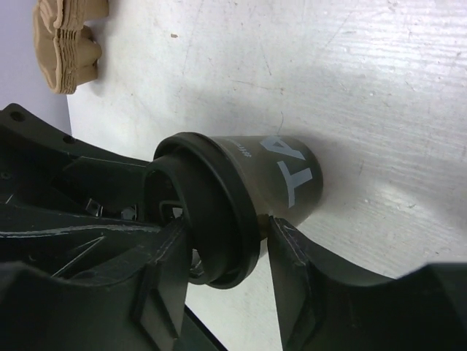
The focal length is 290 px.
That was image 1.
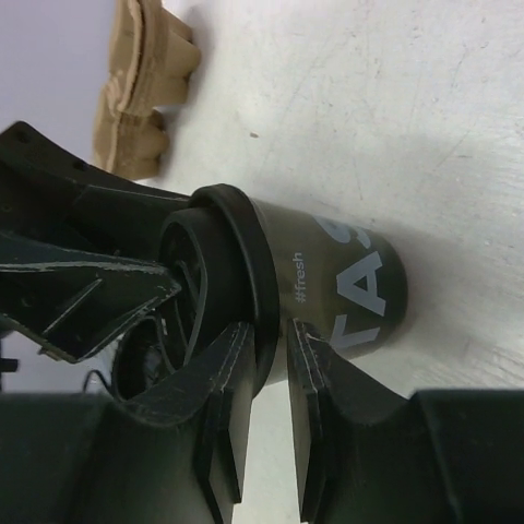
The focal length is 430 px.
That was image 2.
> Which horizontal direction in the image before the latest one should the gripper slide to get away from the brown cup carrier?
Right
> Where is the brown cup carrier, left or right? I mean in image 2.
Left
